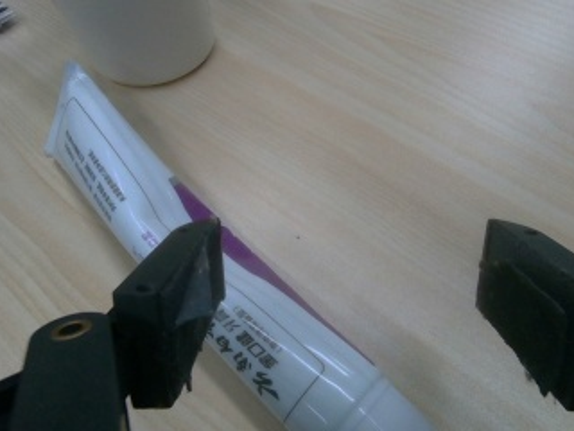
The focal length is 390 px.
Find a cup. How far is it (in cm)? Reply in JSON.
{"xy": [146, 38], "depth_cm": 17.8}
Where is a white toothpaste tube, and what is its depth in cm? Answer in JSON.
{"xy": [316, 381], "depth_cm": 10.2}
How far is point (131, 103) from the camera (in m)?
0.20
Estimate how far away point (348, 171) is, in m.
0.18
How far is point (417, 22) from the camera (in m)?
0.23
